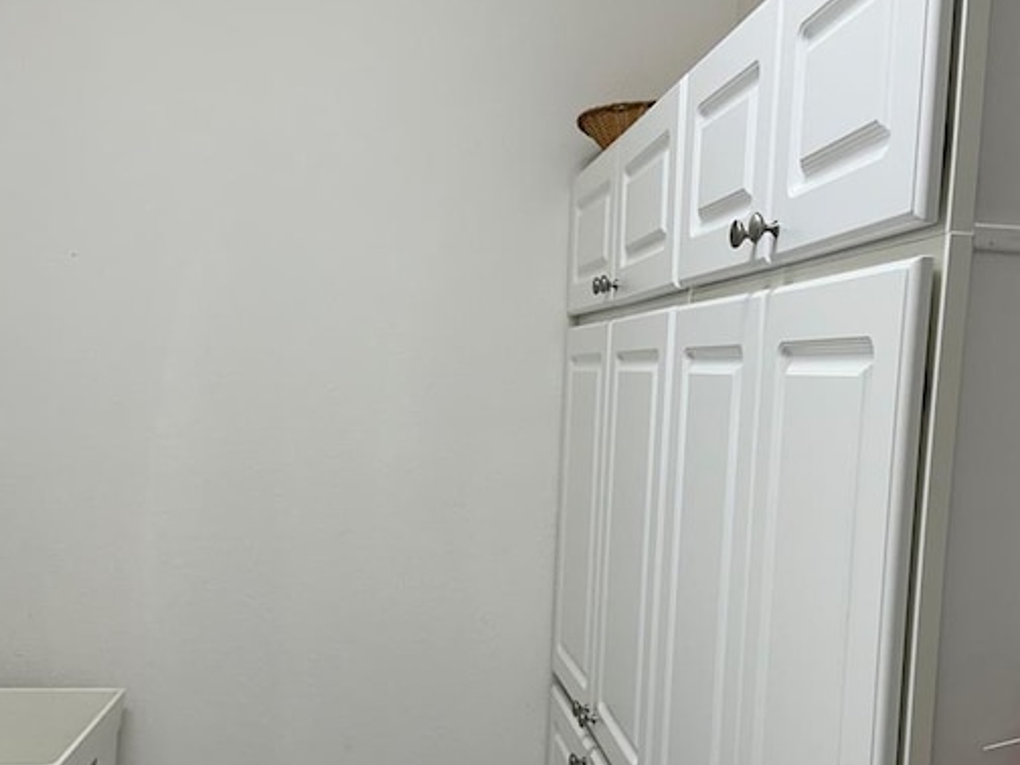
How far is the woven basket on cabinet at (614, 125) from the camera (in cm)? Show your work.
Edges: (597, 149), (650, 100)
Physical span ~ 12.9 cm
Span in pixels = sqrt((650 - 597)**2 + (149 - 100)**2) = 72 px
Focal length ~ 1280 px
Distance from the camera = focal length * physical span / span in pixels = 1280 * 12.9 / 72 = 229.3 cm
